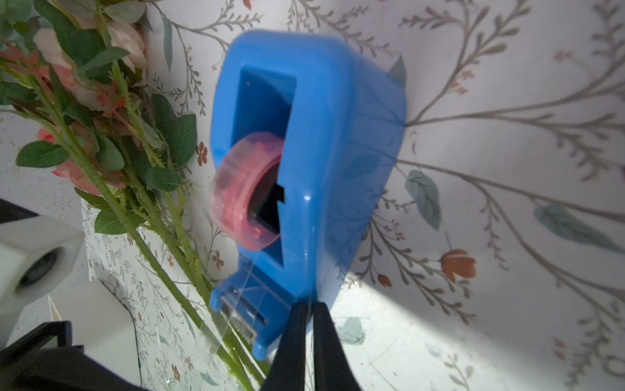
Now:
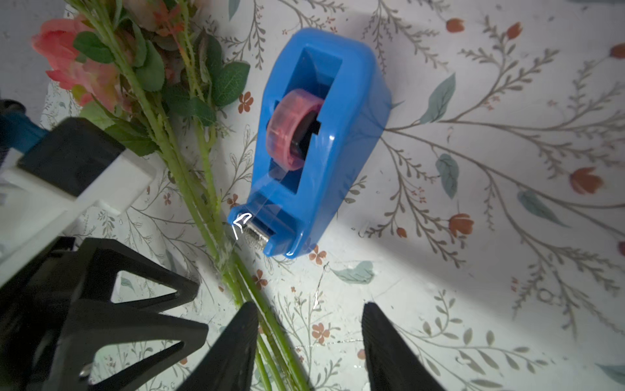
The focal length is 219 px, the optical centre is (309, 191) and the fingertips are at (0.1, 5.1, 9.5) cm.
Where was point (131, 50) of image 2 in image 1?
[91, 136]
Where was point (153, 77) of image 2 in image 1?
[113, 158]
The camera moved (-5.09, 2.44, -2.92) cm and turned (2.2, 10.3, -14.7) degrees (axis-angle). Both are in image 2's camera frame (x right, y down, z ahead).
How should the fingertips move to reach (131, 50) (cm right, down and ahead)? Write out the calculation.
Same point in image 1: (91, 136)
Lens distortion: small
Without the rotation = (91, 136) rotated by (-2.2, -10.3, 14.7) degrees = (27, 63)
Shift in x = 27 − 131 = -104 px
Pixels from centre = 27 − 309 = -282 px
Depth = (focal length × move right − pixels from centre × move ahead) ÷ shift = (219 × (-5.09) − (-282) × (-2.92)) ÷ (-104) = (-1114.71 − 823.44) ÷ (-104) = -1938.15 ÷ (-104) = 18.6 cm
Right of the camera ≈ -15.2 cm
Down from the camera ≈ -11.2 cm
Offset = (right, down, depth) − fingertips = (-15.2, -11.2, 18.6) − (0.1, 5.1, 9.5) = (-15.3, -16.3, 9.1) cm
Between the fingers? no
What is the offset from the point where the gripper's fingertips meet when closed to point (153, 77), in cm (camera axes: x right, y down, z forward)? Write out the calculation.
Same point in image 1: (113, 158)
Lens distortion: small
Without the rotation = (113, 158) rotated by (-2.2, -10.3, 14.7) degrees = (49, 97)
Shift in x = 49 − 153 = -104 px
Pixels from centre = 49 − 309 = -260 px
Depth = (focal length × move right − pixels from centre × move ahead) ÷ shift = (219 × (-5.09) − (-260) × (-2.92)) ÷ (-104) = (-1114.71 − 759.2) ÷ (-104) = -1873.91 ÷ (-104) = 18.0 cm
Right of the camera ≈ -12.9 cm
Down from the camera ≈ -8.7 cm
Offset = (right, down, depth) − fingertips = (-12.9, -8.7, 18.0) − (0.1, 5.1, 9.5) = (-13.0, -13.8, 8.5) cm
Between the fingers? no
